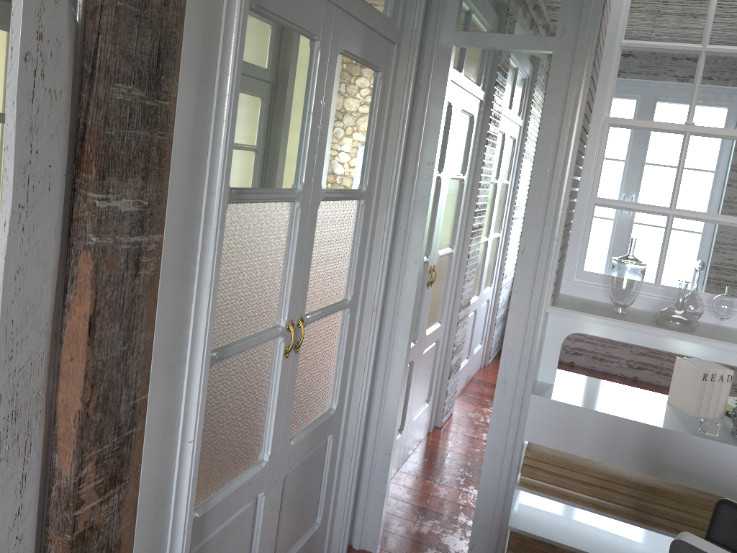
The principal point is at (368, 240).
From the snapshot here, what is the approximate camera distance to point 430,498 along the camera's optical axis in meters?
3.24

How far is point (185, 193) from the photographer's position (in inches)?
51.1

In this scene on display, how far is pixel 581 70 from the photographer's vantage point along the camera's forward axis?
2283mm

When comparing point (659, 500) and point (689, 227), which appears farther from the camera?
point (689, 227)

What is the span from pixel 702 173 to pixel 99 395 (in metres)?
2.30

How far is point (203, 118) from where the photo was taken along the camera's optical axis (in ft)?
4.30

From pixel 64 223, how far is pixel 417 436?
10.0ft

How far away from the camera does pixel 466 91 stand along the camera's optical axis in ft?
11.2

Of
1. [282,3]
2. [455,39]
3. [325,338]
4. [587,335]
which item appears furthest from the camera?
[587,335]

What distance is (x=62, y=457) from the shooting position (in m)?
1.16

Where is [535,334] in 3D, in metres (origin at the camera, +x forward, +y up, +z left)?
(2.41, -0.35, -0.63)

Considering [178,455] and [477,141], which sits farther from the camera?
[477,141]

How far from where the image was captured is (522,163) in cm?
545

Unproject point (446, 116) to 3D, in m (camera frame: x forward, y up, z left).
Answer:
(3.21, 0.63, -0.39)

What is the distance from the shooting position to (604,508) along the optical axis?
2373 millimetres

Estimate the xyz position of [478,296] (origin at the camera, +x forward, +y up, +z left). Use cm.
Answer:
(486, -42, -84)

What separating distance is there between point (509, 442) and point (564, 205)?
93 centimetres

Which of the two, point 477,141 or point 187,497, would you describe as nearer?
point 187,497

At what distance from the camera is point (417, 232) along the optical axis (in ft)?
8.39

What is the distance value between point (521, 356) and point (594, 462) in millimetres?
505

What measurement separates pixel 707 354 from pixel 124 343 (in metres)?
2.10

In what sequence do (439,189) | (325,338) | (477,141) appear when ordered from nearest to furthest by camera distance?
(325,338) < (439,189) < (477,141)

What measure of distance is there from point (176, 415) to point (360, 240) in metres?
1.12
